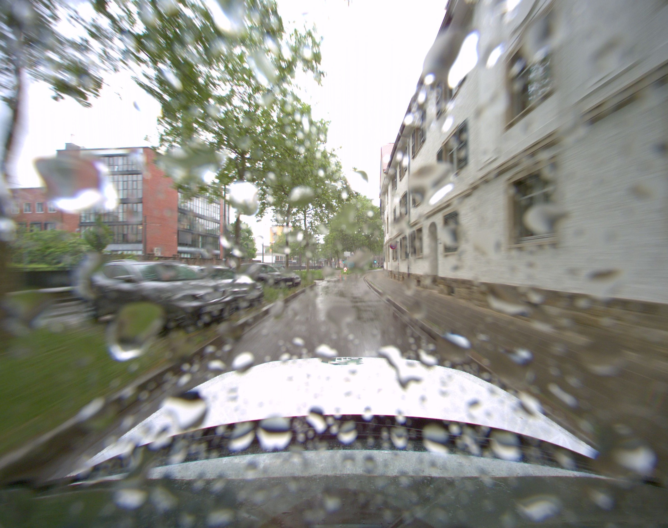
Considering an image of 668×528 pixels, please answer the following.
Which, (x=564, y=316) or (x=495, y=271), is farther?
(x=495, y=271)

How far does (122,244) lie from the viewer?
34929 millimetres

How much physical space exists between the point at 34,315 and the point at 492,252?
9.61 meters

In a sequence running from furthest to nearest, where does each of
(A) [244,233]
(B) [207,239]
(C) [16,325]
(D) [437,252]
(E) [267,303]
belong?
1. (A) [244,233]
2. (B) [207,239]
3. (D) [437,252]
4. (E) [267,303]
5. (C) [16,325]

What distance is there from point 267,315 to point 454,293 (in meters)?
6.82

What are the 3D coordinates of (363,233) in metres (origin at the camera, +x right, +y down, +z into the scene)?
(5.51, -6.53, 56.19)

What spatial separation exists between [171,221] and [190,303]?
137 feet

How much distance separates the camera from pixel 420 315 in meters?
6.32

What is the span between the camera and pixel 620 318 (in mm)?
3708

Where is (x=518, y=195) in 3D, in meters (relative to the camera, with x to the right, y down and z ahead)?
(4.42, -1.63, 6.13)

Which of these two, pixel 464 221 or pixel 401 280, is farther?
pixel 401 280

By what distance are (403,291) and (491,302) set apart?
178 inches

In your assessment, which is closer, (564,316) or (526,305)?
(564,316)

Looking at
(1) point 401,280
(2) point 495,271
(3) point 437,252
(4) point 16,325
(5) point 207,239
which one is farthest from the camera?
(5) point 207,239

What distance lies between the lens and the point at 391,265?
78.1 feet

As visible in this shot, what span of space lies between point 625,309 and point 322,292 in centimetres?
1064

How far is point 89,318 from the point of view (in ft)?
14.9

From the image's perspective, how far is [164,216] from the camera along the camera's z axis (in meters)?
37.9

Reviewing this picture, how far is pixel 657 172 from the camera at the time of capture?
131 inches

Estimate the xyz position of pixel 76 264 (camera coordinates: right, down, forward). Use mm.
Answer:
(-22145, 135, 21091)

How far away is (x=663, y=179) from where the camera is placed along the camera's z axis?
3.27 metres

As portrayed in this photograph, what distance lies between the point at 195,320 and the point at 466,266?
27.2ft

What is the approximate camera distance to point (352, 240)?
2204 inches
